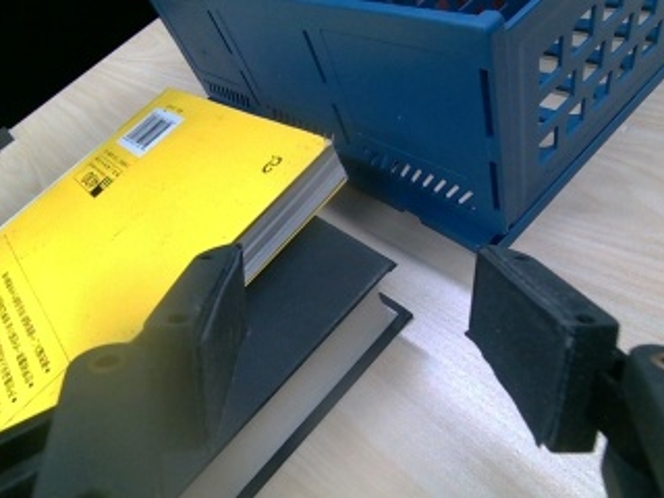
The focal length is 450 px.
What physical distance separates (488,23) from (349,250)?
8.0cm

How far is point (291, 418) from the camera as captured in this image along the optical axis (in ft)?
0.51

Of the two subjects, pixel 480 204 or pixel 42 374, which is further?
pixel 480 204

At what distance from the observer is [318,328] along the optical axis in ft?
0.47

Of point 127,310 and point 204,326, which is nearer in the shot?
point 204,326

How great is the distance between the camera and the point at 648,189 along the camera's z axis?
0.592 ft

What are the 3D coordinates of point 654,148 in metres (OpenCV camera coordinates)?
(0.134, -0.042, 0.191)

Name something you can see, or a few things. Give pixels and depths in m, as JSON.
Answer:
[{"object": "black book", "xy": [316, 287], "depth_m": 0.155}, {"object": "yellow book", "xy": [86, 239], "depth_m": 0.189}]

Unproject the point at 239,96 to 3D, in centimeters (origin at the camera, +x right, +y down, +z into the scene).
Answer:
(-5.9, -9.8, 28.6)

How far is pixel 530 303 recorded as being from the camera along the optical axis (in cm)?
8.1

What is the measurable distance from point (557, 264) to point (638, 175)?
0.176 ft

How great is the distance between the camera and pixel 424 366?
167mm

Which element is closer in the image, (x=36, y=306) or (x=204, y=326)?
(x=204, y=326)

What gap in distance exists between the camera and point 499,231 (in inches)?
7.05

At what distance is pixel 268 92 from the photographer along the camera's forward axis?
24.9cm

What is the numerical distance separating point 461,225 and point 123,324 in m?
0.14

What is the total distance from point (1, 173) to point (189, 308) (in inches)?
17.06

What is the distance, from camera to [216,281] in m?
0.09
